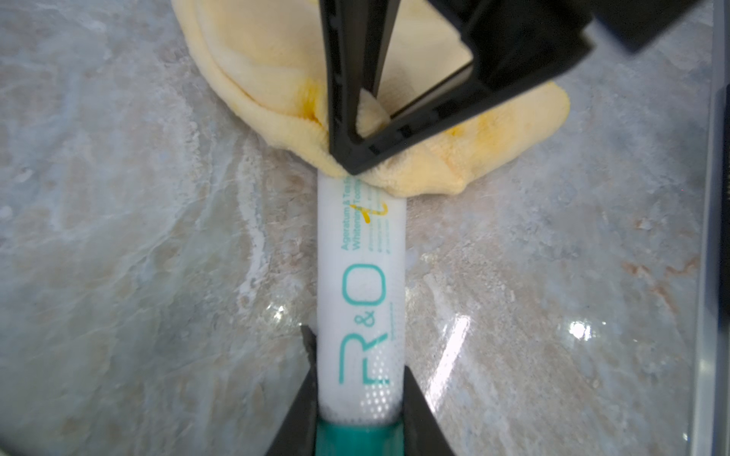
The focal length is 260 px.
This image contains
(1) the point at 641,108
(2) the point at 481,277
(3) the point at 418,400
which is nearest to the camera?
(3) the point at 418,400

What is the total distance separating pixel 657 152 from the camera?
0.559 feet

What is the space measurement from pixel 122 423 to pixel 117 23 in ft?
0.599

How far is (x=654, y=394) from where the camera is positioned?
11.8 cm

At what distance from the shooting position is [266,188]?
0.121 meters

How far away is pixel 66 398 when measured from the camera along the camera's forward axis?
0.286ft

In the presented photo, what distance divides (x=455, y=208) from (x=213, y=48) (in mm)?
134

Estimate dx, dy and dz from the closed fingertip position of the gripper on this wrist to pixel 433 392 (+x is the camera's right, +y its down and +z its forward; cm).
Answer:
(2.9, 1.3, 0.9)

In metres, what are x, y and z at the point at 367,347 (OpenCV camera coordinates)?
(0.002, 0.035, 0.079)

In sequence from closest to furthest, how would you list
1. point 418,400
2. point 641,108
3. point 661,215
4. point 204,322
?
point 418,400
point 204,322
point 661,215
point 641,108

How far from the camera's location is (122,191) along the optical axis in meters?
0.111

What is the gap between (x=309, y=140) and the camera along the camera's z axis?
103 mm

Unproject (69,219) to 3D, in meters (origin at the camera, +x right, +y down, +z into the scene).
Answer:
(-0.120, -0.003, 0.105)

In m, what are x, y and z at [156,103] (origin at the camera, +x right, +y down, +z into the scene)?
(-0.102, -0.058, 0.127)

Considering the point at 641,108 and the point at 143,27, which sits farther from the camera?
the point at 641,108

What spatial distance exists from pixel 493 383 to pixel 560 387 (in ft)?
0.106

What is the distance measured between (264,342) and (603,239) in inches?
7.14

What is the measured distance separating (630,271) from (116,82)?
28.3cm

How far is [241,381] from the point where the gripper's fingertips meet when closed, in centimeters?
4.5

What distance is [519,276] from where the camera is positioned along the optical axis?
127 mm

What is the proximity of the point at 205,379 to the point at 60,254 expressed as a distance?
75 millimetres

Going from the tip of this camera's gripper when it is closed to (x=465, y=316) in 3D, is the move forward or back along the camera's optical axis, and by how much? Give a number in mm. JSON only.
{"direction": "forward", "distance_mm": 21}

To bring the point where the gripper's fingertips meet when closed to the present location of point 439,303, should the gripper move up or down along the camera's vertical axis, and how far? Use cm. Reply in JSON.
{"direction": "up", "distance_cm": 1.8}

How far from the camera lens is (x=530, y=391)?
0.363 ft

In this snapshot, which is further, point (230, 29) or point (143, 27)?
point (143, 27)

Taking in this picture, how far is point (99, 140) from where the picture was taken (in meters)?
0.117
